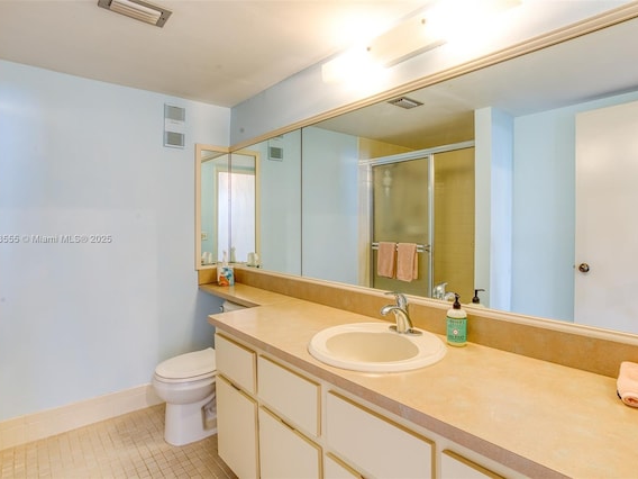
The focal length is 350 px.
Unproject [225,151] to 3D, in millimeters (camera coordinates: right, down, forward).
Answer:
(-777, -732, 2941)

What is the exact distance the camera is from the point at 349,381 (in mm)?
1060

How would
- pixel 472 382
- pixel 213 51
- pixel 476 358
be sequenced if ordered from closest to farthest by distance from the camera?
1. pixel 472 382
2. pixel 476 358
3. pixel 213 51

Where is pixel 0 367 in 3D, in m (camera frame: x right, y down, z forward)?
(-1.86, 0.75, 2.10)

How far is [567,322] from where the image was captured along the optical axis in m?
1.15

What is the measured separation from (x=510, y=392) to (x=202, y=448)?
186cm

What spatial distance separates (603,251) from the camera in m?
1.15

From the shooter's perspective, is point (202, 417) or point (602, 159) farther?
point (202, 417)

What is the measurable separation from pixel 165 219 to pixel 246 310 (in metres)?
1.17

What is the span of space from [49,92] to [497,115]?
2544mm

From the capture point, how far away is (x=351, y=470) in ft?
3.54

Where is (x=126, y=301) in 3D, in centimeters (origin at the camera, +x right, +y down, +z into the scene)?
(-136, 44, 251)

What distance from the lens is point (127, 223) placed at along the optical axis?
8.22 feet

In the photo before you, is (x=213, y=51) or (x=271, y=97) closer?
(x=213, y=51)

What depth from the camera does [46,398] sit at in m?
2.24

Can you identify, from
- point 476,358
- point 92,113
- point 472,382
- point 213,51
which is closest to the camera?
point 472,382

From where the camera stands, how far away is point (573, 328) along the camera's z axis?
1.12 meters

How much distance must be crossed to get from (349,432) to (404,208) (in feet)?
4.09

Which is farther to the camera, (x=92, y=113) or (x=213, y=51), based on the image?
(x=92, y=113)

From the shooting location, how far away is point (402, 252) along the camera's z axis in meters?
1.90

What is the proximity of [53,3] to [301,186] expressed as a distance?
1575 millimetres

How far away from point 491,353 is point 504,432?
0.52 meters

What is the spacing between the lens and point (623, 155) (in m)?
1.11
